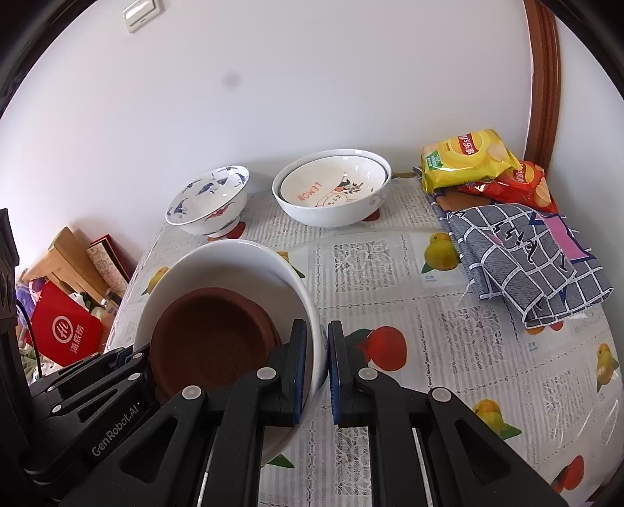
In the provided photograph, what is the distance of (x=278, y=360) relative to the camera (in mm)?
88

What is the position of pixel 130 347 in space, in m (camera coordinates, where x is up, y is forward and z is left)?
(-0.053, 0.115, 0.121)

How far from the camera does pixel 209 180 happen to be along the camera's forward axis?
0.460 metres

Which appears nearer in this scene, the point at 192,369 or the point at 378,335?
the point at 192,369

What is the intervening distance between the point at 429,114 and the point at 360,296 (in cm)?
39.5

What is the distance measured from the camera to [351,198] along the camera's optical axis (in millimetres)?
402

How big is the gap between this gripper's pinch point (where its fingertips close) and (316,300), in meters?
0.174

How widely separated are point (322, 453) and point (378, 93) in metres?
0.551

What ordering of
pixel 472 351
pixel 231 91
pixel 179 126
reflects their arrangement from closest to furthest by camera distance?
pixel 472 351 → pixel 231 91 → pixel 179 126

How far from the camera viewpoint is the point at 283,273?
0.386 feet

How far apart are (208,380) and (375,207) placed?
30.6 cm

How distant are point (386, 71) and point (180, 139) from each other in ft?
1.448

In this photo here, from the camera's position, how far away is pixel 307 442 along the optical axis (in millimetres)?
195

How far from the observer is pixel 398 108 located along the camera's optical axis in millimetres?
377

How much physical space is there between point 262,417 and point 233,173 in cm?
48.0

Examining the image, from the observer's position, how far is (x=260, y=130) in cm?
41.6

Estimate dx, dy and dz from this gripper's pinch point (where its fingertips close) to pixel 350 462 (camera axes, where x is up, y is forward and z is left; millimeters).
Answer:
(-153, 45, -31)

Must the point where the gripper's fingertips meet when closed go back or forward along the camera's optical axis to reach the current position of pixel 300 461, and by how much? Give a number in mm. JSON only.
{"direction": "forward", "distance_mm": 53}

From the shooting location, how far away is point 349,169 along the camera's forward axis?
429 mm

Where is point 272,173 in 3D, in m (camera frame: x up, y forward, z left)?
(0.200, 0.487, 0.095)

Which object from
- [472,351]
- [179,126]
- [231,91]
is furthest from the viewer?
[179,126]

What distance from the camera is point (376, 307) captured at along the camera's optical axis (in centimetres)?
28.0

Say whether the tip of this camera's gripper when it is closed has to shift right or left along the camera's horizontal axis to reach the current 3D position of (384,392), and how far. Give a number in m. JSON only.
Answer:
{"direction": "right", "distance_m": 0.020}

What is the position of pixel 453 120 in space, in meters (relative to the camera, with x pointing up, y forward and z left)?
(0.307, 0.377, -0.288)

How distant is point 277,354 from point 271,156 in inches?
18.09

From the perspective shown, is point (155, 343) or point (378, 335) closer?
point (155, 343)
